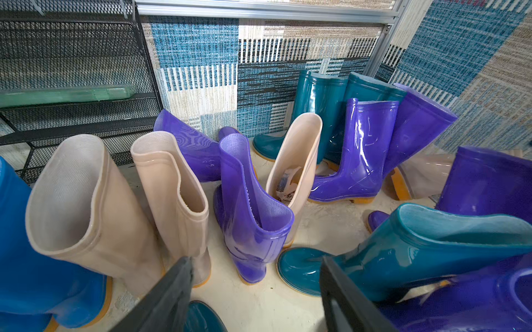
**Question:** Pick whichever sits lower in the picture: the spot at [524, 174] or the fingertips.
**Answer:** The fingertips

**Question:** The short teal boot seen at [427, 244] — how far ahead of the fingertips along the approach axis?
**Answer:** About 7.7 cm

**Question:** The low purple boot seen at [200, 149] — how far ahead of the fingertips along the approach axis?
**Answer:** About 33.4 cm

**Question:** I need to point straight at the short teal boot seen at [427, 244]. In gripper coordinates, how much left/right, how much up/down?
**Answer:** Right by 18.3 cm, down by 7.7 cm

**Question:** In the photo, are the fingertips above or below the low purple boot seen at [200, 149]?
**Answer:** Below

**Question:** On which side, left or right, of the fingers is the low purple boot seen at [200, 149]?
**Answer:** Left

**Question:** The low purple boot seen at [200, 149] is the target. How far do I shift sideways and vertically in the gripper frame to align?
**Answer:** Left by 13.1 cm, down by 8.4 cm

